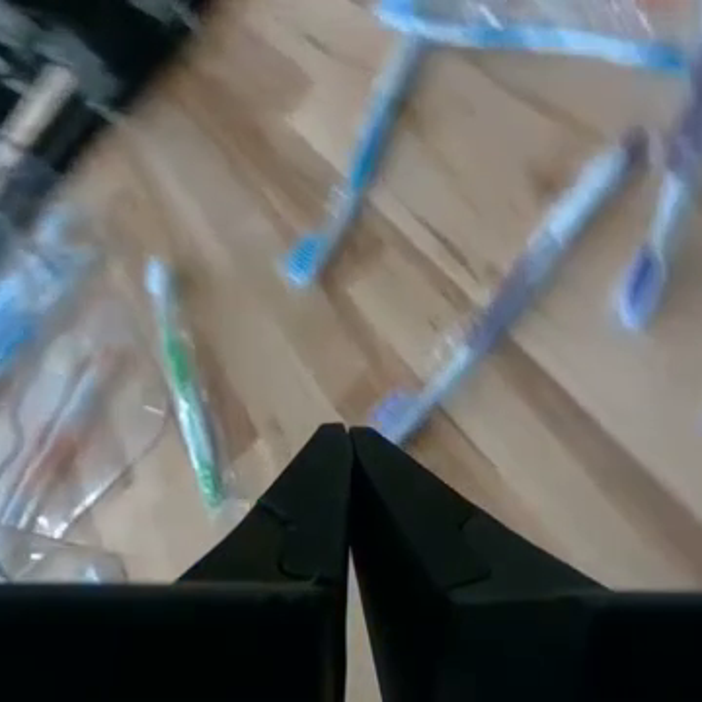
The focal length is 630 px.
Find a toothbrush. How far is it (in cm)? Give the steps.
Pixel: (303, 262)
Edge pixels: (293, 285), (424, 41)
Apparent span = sqrt((424 - 293)**2 + (285 - 41)**2) = 277 px
Real span ~ 16.7 cm
Distance = focal length * real span / apparent span = 630 * 16.7 / 277 = 38.0 cm
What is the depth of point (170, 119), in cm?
51.8
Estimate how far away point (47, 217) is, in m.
0.572
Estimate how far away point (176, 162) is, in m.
0.491
